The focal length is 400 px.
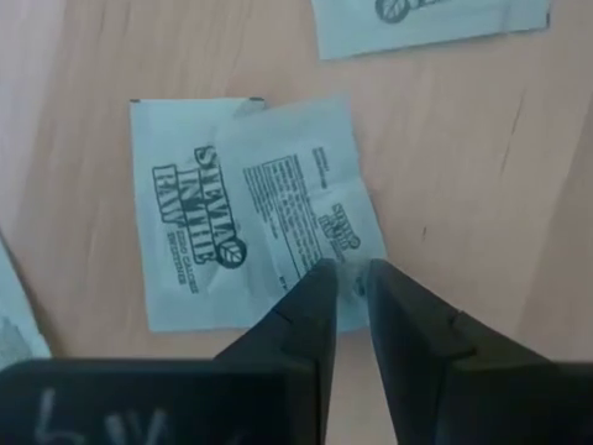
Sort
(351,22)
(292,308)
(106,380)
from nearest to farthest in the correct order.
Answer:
(106,380), (292,308), (351,22)

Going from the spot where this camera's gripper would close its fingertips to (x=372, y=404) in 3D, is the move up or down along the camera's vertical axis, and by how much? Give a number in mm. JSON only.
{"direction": "down", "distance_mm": 32}

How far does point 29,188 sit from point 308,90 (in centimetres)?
7.9

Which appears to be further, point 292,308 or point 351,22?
point 351,22

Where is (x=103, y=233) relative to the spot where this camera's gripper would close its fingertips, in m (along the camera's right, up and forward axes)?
(-0.067, 0.016, 0.000)

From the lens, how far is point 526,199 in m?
0.105

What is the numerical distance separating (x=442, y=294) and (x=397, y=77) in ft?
0.196

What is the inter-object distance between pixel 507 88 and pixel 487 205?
0.103 ft

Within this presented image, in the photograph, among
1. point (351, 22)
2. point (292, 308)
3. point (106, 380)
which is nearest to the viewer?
point (106, 380)

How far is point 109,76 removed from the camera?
105mm

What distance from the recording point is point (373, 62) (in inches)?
4.06

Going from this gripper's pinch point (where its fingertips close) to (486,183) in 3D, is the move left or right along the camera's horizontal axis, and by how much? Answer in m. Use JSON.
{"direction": "right", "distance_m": 0.037}

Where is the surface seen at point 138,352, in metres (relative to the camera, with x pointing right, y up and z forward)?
(-0.044, -0.036, 0.112)

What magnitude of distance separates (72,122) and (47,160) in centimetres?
1.2

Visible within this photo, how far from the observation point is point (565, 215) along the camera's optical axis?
105mm

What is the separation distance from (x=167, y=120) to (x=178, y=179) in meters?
0.016

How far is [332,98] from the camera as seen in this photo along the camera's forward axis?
10.4 centimetres

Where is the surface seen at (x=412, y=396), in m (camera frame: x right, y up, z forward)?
(0.022, -0.033, 0.073)

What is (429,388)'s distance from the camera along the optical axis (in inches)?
2.59

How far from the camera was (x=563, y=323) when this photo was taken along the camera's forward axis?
10.7cm

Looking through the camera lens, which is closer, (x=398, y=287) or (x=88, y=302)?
(x=398, y=287)

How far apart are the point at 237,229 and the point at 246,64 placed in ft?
0.142

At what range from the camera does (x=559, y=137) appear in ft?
0.339

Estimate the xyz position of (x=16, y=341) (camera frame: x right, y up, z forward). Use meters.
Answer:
(-0.077, -0.033, 0.112)

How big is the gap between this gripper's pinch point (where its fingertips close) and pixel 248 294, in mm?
27

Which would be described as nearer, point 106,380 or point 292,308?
point 106,380

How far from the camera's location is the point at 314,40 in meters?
0.103
